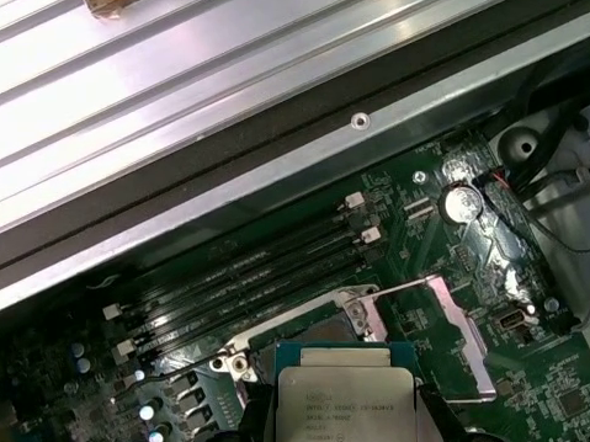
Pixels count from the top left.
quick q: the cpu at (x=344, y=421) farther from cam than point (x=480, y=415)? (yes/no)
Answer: no
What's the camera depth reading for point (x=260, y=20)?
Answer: ~30.8 centimetres
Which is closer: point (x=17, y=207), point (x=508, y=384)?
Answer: point (x=508, y=384)
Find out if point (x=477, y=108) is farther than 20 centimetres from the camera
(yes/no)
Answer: yes
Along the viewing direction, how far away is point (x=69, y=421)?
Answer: ~27.8 centimetres
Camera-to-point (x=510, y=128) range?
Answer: ~28.9 centimetres
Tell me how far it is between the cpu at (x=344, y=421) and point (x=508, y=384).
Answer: ~15.2 centimetres
